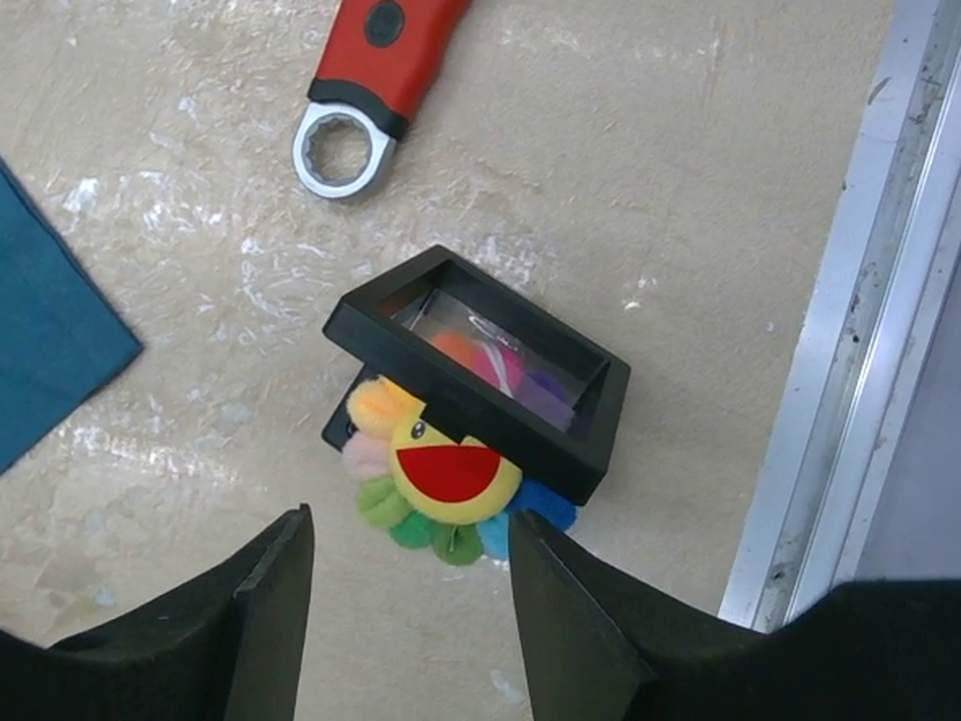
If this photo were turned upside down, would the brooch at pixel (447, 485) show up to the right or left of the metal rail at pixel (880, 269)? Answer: right
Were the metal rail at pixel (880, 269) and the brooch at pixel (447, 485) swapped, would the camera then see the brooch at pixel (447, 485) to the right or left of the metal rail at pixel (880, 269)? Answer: right
